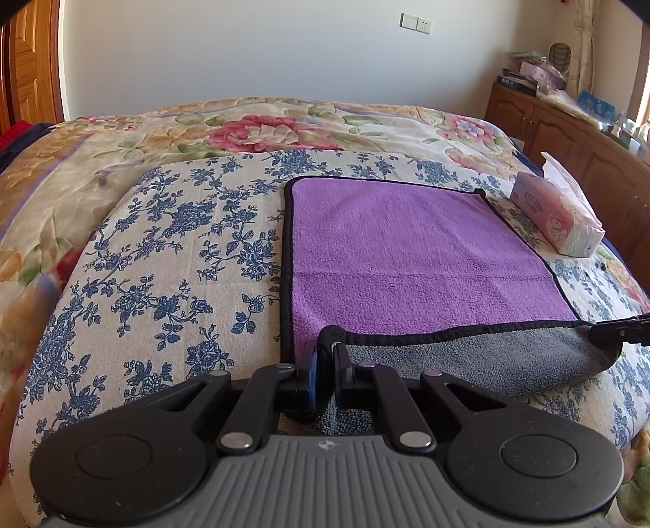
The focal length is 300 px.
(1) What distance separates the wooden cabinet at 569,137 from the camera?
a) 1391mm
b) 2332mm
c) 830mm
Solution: c
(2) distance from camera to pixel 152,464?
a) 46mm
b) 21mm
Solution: a
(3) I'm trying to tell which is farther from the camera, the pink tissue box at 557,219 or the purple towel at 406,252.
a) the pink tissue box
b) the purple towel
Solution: a
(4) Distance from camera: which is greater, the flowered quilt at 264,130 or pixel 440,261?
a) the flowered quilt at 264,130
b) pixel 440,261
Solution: a
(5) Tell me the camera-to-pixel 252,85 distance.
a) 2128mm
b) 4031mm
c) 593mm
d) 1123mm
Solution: d
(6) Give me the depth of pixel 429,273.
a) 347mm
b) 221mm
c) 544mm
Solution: b
